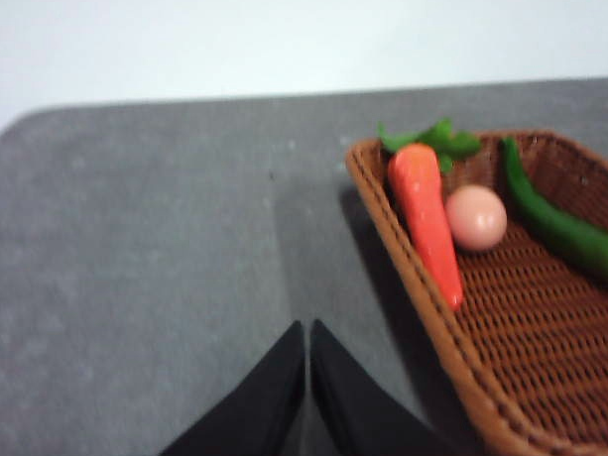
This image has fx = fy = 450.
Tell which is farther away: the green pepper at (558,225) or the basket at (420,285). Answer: the green pepper
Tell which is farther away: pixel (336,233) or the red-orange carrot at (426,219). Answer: pixel (336,233)
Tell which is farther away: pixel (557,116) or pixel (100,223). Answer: pixel (557,116)
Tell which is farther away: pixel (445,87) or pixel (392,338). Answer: pixel (445,87)
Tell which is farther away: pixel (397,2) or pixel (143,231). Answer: pixel (397,2)
